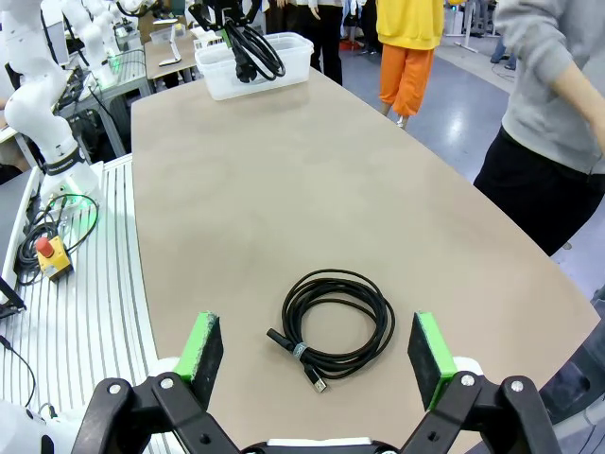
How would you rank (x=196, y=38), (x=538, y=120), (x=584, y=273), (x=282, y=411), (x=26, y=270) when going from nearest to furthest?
(x=282, y=411) < (x=538, y=120) < (x=26, y=270) < (x=584, y=273) < (x=196, y=38)

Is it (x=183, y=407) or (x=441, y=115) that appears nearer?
(x=183, y=407)

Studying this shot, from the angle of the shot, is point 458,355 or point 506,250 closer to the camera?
point 458,355

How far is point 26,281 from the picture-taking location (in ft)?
2.234

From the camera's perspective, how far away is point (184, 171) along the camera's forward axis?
673 millimetres

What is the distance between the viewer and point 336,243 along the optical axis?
517 mm

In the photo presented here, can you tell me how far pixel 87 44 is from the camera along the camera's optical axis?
1.398 meters

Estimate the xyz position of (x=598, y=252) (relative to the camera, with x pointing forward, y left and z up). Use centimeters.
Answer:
(150.1, -177.1, -10.3)

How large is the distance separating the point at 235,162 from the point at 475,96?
120.72 inches

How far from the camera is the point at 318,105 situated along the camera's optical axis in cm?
83.6

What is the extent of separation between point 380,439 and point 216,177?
535 millimetres

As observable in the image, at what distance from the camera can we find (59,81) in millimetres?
693

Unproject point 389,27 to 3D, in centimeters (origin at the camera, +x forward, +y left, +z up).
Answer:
(157.9, -46.6, 112.0)

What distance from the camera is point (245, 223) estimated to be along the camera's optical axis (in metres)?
0.557

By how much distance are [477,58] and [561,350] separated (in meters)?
4.578

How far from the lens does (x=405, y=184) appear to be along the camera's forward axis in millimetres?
600

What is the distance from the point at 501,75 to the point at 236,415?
4355mm

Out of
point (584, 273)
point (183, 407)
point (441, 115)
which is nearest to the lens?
point (183, 407)

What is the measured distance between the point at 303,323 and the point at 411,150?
438 mm

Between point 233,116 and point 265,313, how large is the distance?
1.869 feet

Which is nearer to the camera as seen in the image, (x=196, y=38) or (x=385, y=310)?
(x=385, y=310)

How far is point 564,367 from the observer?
41.36 inches

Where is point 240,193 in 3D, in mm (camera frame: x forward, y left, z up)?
(610, 115, 75)
